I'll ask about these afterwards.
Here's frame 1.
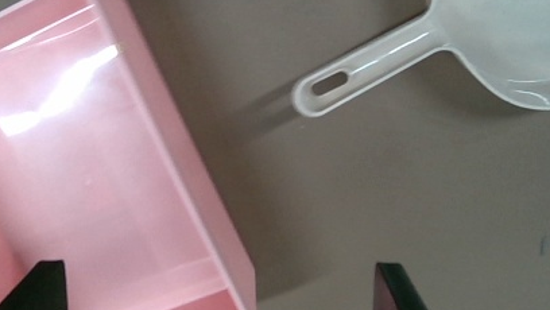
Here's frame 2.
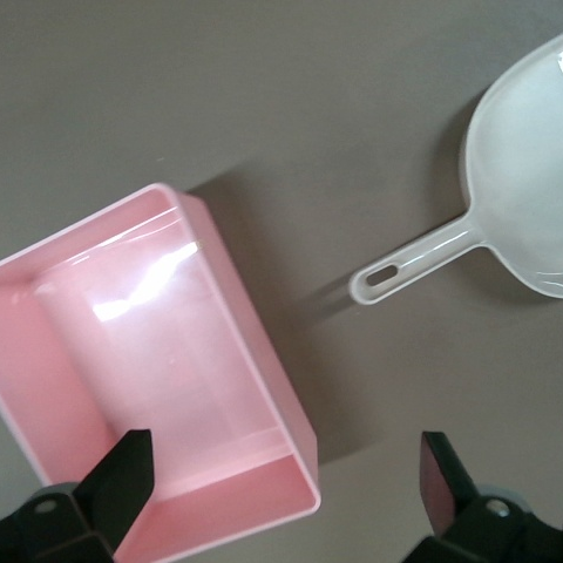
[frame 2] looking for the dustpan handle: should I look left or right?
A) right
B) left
A) right
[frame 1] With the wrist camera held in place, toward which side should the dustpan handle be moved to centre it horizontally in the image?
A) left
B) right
A) left
